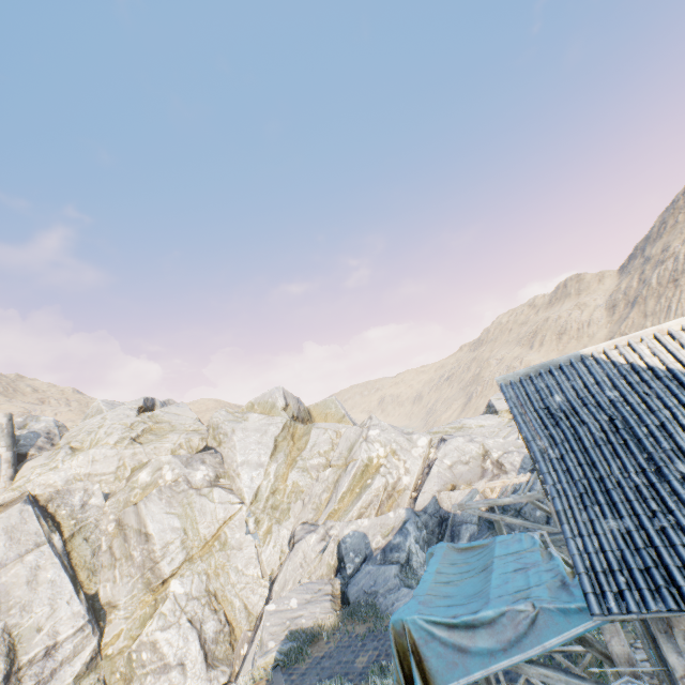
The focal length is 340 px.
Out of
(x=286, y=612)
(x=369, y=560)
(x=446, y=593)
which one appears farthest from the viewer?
(x=369, y=560)

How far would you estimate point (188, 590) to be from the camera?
64.2 feet

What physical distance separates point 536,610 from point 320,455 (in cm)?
2180

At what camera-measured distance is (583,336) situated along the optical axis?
79.0 meters

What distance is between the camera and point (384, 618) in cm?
1195

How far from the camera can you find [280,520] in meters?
22.0

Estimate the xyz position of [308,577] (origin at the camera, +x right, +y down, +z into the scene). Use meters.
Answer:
(-1.71, 11.90, 17.34)

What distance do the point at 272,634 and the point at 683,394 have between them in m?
14.5

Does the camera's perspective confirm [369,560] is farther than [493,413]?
No

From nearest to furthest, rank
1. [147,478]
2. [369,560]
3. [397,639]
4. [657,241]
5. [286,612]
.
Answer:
[397,639] → [286,612] → [369,560] → [147,478] → [657,241]

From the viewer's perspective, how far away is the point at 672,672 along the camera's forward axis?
408 cm

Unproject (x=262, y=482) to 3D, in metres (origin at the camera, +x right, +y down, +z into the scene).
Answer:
(-5.51, 9.66, 23.69)

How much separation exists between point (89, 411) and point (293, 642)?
114 feet

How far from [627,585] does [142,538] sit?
25362 mm

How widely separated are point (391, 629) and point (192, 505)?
2079 centimetres

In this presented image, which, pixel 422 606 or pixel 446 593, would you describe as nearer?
pixel 422 606

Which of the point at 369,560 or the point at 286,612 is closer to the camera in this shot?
the point at 286,612

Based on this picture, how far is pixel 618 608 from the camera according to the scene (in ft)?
12.8

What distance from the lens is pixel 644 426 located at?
5160 mm

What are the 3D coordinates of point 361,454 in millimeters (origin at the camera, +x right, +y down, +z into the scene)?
(1171, 6990, 21406)

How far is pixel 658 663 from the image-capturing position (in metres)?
4.82

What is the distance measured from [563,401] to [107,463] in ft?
96.5

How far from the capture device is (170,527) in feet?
71.2
